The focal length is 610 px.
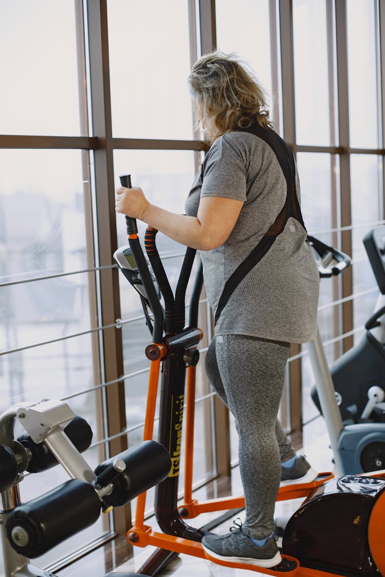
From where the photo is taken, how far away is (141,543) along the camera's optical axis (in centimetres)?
207

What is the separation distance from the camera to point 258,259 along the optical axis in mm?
1793

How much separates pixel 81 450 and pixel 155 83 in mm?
1749

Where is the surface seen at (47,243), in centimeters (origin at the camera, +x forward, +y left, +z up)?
(225, 53, 17)

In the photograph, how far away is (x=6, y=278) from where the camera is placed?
82.4 inches

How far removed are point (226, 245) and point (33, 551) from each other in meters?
1.02

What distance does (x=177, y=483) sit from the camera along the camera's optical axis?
85.0 inches

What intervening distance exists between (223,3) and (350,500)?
241 centimetres

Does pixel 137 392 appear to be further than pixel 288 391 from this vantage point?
No

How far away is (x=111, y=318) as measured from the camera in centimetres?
238

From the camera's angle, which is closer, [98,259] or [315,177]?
[98,259]

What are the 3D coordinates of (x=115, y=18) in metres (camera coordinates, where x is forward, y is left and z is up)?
(2.47, 0.31, 1.09)

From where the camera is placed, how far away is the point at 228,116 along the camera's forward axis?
1.78m

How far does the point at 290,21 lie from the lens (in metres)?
3.29

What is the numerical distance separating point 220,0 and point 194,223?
72.6 inches

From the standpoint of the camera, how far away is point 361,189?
435 centimetres

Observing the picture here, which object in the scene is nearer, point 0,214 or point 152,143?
point 0,214

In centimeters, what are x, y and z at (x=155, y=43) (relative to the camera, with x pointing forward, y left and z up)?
(266, 16, 106)

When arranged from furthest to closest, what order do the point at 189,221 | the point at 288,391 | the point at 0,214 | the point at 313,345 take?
the point at 288,391
the point at 313,345
the point at 0,214
the point at 189,221

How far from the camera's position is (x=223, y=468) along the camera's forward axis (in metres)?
3.01

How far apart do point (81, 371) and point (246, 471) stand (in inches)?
31.9

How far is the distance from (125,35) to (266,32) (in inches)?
43.7

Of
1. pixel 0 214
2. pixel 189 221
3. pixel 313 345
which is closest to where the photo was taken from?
pixel 189 221
